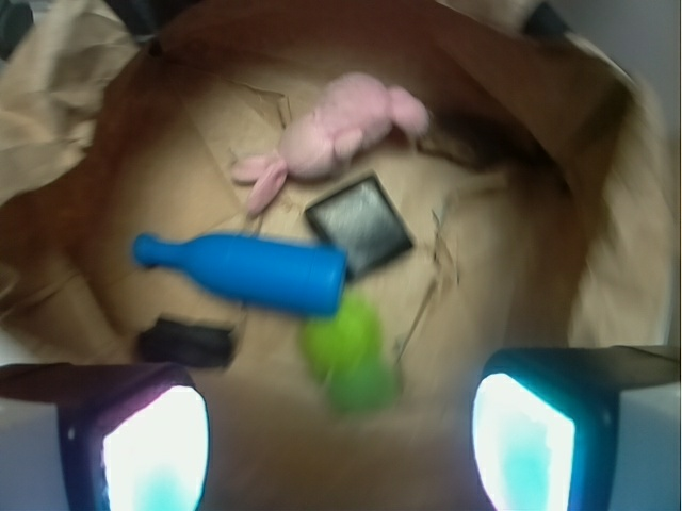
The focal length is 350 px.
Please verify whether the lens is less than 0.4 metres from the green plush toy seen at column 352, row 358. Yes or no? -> Yes.
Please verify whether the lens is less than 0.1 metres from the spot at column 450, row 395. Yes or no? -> No.
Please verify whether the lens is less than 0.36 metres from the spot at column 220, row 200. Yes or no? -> Yes.
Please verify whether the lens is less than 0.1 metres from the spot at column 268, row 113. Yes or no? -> No.
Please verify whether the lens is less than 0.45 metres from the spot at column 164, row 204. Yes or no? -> Yes.
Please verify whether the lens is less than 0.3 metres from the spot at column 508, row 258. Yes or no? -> Yes.
